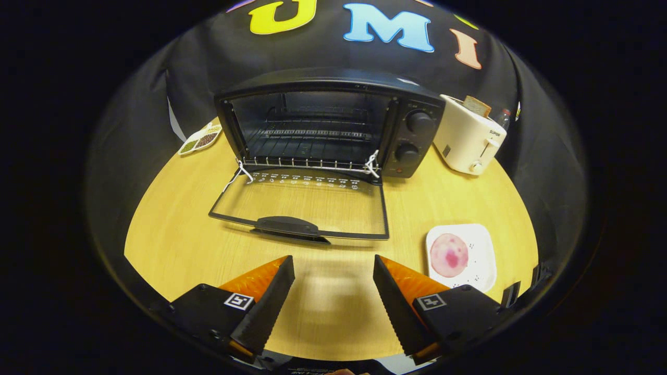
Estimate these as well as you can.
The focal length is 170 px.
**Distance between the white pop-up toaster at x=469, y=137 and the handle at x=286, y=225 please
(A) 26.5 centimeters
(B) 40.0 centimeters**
B

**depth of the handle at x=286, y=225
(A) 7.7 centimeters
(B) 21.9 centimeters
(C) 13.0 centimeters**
B

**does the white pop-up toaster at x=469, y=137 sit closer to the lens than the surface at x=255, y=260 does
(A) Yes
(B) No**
B

